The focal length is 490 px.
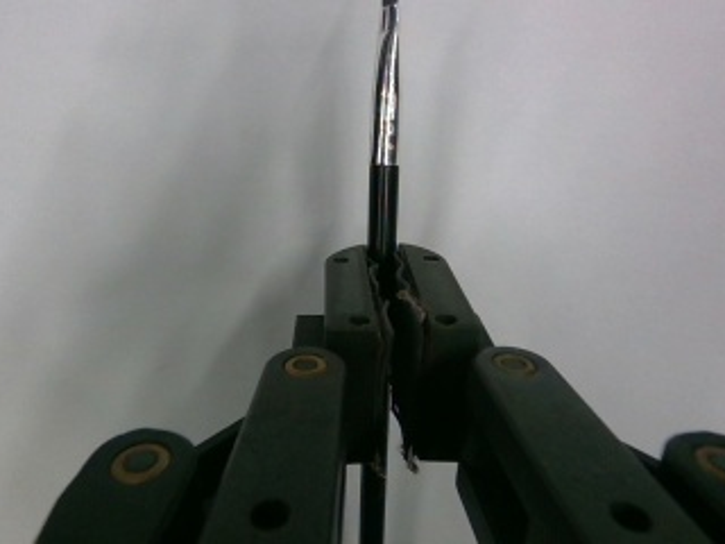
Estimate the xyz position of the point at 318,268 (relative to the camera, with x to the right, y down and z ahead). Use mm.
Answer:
(-12, -1, 133)

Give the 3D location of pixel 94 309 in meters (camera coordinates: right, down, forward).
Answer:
(-0.075, 0.010, 0.133)

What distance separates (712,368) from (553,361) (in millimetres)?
42

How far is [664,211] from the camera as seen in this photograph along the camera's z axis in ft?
0.434

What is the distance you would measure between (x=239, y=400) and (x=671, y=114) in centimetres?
13.7

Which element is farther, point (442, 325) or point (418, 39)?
point (418, 39)

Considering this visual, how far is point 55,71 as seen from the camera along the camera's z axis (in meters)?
0.130

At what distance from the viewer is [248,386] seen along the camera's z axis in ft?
0.442

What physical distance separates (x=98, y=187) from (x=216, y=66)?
46mm

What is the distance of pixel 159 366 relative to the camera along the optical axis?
0.134 metres

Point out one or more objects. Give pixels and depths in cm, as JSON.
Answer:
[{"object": "silvery shaft", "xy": [384, 112], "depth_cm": 10.8}]

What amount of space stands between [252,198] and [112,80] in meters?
0.050

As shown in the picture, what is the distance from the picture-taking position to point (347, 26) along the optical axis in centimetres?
12.9

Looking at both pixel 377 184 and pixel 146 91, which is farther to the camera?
pixel 146 91

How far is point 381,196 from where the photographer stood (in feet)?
0.335

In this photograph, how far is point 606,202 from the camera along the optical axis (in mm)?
132

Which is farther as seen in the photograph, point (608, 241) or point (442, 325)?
point (608, 241)

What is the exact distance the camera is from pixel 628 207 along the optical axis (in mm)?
132
